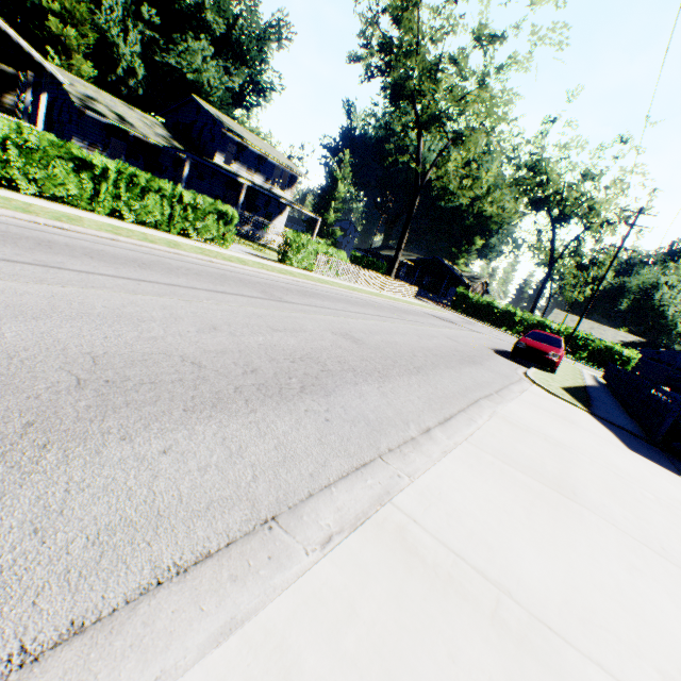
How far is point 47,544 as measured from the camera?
150cm

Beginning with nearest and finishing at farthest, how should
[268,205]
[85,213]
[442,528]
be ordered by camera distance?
1. [442,528]
2. [85,213]
3. [268,205]

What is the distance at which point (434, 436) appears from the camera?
409cm

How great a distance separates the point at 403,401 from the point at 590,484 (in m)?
2.51

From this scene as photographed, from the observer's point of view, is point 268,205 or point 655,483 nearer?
point 655,483

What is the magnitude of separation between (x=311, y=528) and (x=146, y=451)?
1175 millimetres

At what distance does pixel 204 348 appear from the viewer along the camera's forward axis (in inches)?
163

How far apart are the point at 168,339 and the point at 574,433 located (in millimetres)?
7128

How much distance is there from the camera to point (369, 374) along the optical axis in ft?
18.2

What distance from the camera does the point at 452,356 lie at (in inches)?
397

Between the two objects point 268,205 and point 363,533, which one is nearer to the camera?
point 363,533

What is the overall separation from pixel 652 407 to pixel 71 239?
51.0 feet

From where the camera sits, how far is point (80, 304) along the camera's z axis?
4.04 m

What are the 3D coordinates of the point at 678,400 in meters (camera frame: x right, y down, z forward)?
(17.15, 3.05, 17.28)

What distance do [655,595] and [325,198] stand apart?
65896 mm

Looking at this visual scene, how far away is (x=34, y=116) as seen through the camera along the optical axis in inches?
1073

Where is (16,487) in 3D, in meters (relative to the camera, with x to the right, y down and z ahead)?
(-1.61, 0.73, 1.69)

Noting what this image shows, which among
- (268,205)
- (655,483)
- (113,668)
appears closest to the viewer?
(113,668)

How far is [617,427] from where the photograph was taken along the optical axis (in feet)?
28.7

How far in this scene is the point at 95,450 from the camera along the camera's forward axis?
2.08 m

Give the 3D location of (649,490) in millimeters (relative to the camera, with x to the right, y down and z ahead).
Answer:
(4603, 2226, 5070)

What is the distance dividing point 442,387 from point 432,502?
380cm
